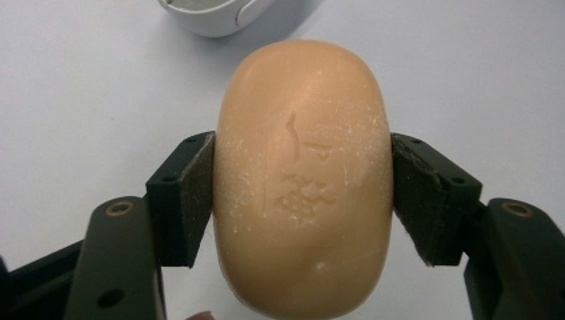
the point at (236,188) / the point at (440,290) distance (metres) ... 0.175
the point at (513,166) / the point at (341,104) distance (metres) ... 0.191
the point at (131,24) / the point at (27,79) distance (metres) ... 0.091
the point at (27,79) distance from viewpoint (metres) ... 0.227
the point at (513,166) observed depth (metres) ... 0.208
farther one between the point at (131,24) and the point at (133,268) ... point at (131,24)
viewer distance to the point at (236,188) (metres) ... 0.088
